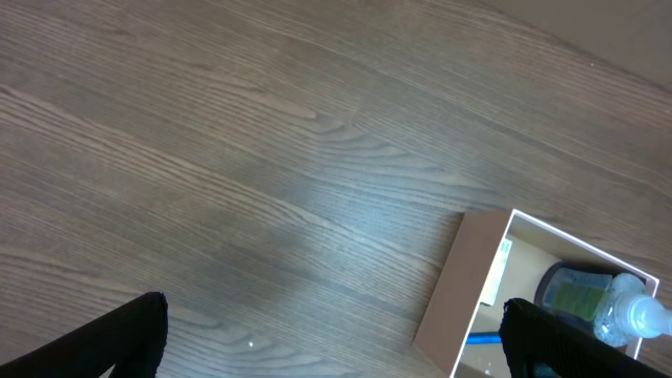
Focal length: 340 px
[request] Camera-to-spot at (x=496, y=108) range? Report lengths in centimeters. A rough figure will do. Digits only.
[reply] 48
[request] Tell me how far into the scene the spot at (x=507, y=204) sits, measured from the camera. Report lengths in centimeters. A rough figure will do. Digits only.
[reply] 47
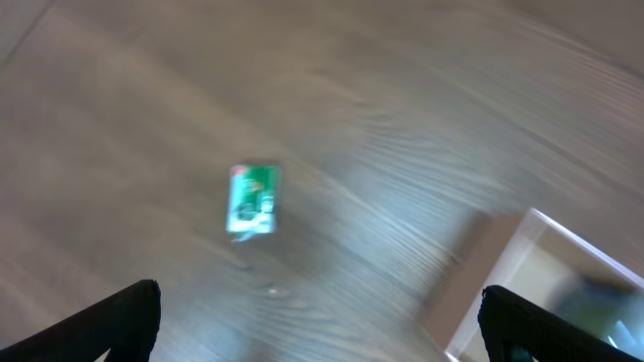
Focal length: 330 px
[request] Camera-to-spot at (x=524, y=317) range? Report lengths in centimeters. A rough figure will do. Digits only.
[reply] 8
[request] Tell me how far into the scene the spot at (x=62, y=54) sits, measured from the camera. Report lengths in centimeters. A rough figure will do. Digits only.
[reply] 47
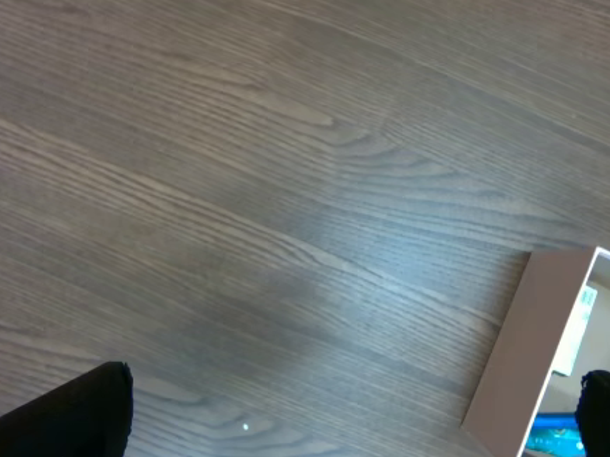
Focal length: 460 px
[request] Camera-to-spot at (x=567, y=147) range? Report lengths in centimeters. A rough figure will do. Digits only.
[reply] 44
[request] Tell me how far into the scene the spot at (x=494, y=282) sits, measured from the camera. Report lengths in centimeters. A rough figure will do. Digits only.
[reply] 43
